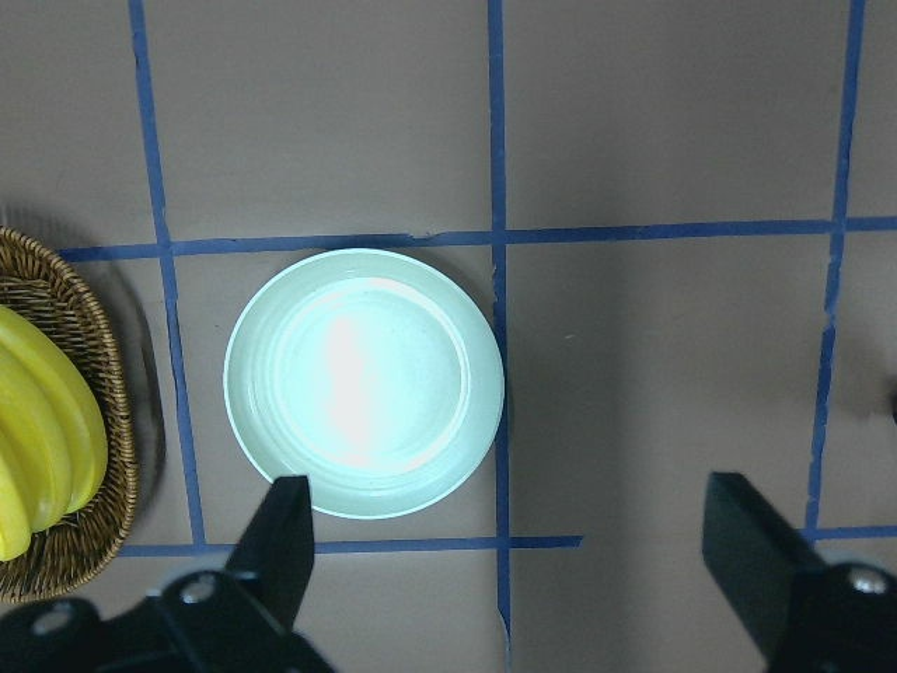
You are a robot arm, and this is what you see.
**Figure out the distance from the fingertips to the plate @ column 366, row 375.**
roughly 33.1 centimeters

